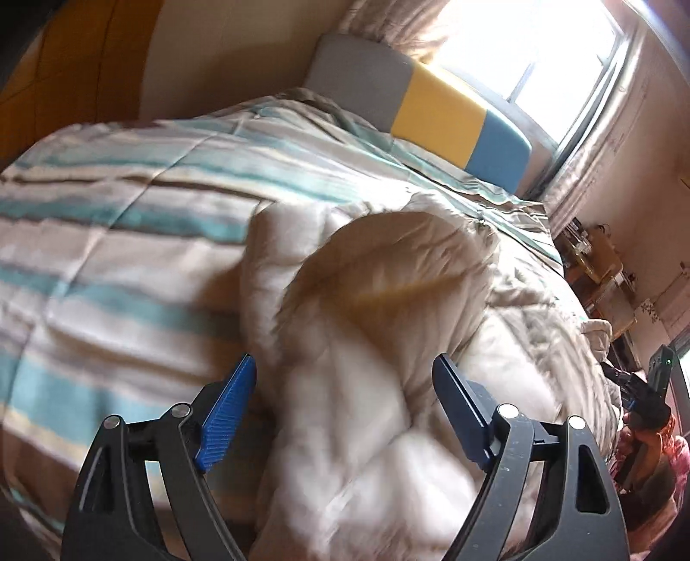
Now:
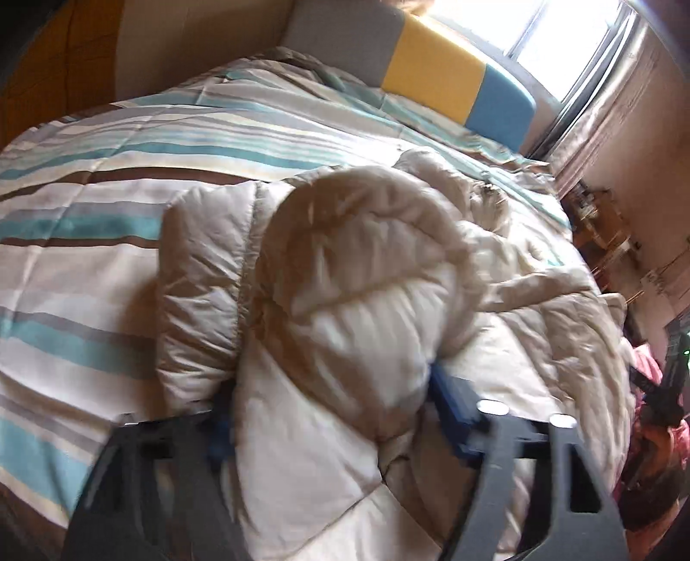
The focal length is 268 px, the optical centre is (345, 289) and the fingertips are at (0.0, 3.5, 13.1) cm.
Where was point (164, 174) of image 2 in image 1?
[223, 191]
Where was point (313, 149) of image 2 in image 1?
[340, 186]
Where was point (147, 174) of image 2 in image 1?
[208, 188]
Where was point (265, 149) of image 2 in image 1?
[302, 183]
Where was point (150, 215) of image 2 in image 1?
[216, 221]
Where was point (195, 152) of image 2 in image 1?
[245, 177]
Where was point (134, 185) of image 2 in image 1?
[197, 195]
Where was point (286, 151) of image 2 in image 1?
[319, 186]
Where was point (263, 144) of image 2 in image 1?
[300, 178]
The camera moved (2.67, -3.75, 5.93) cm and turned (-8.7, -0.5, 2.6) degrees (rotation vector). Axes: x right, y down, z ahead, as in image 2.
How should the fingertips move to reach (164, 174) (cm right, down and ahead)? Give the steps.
In image 1: (223, 191)
Lens distortion: too large to triangulate
Depth ≈ 19.1 cm
Right of the camera ≈ -16.9 cm
Down from the camera ≈ -10.8 cm
From the fingertips = (right, down, depth) − fingertips = (-16.9, -10.8, 19.1) − (0.0, 3.5, 13.1) = (-16.9, -14.3, 6.0) cm
Between the fingers? no
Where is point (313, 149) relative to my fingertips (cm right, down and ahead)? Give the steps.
In image 1: (340, 186)
Lens distortion: too large to triangulate
Depth ≈ 28.8 cm
Right of the camera ≈ -3.9 cm
Down from the camera ≈ -16.8 cm
From the fingertips = (right, down, depth) − fingertips = (-3.9, -16.8, 28.8) − (0.0, 3.5, 13.1) = (-3.9, -20.3, 15.7) cm
Between the fingers? no
